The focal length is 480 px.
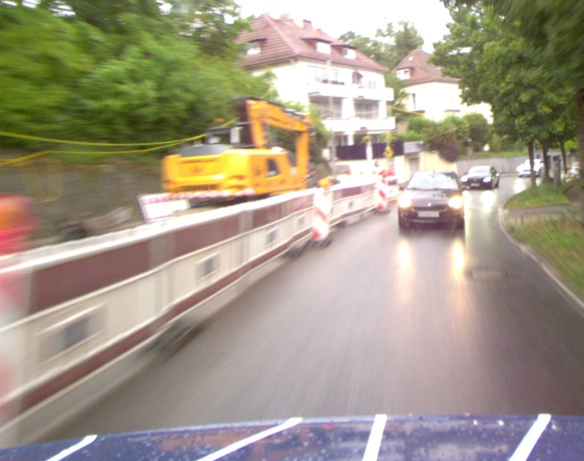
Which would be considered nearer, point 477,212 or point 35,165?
point 35,165

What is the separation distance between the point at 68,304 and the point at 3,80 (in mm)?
12441

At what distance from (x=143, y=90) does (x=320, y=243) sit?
9345 millimetres

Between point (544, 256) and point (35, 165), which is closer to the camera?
point (544, 256)

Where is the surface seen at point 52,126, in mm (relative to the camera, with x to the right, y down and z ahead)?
(-6372, -2969, 14713)

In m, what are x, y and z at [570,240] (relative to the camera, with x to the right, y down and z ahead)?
(5.06, 0.21, 8.03)

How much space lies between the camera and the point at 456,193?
1268cm

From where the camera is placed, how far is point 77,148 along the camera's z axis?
52.2ft

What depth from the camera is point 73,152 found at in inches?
623

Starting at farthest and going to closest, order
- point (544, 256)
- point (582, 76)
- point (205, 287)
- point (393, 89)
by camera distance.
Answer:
point (393, 89), point (544, 256), point (582, 76), point (205, 287)

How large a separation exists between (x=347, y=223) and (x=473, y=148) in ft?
123

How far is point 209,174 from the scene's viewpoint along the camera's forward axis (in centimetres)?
1216

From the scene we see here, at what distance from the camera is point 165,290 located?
4.82m

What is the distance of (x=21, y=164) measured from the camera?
1410 cm

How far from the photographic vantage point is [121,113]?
16515 millimetres

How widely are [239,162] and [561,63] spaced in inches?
297

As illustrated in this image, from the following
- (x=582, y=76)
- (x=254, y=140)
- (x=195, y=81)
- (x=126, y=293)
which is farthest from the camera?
(x=195, y=81)

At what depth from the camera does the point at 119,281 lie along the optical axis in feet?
13.2

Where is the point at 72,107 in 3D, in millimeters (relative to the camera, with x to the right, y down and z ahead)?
(-6535, -3905, 16235)

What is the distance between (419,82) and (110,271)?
5359cm

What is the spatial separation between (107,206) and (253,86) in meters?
12.9

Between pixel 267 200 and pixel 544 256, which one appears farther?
pixel 267 200

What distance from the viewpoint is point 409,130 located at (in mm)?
54601
